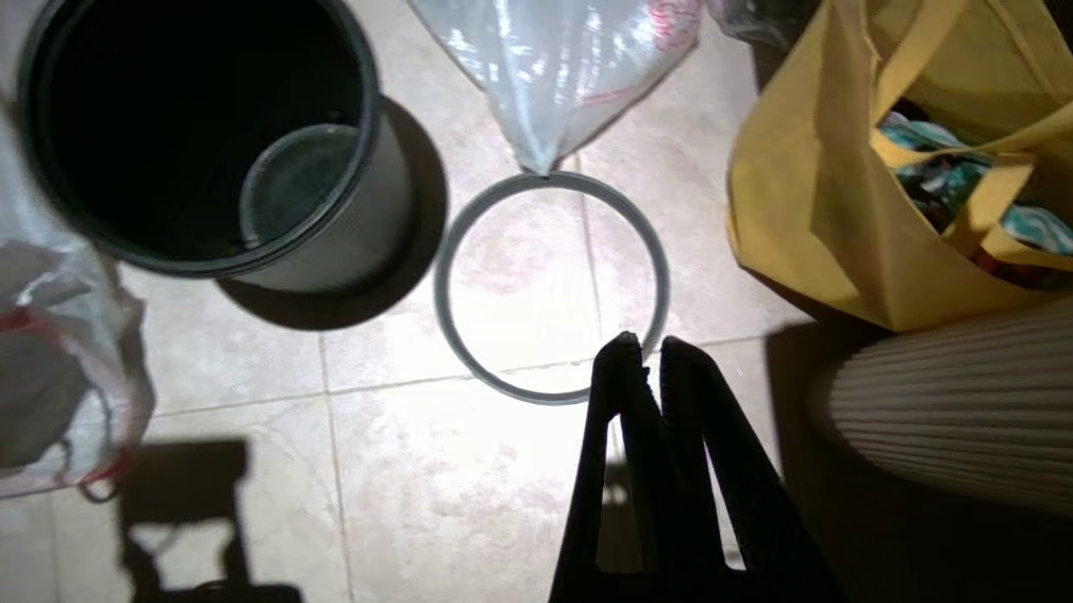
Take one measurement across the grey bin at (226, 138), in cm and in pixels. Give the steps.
True size ≈ 26.6 cm
Opposite edges: (23, 138), (376, 138)
Size in the image = 376 - 23 = 353 px
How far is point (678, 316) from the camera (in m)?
0.748
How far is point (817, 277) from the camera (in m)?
0.660
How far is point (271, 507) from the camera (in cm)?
72.0
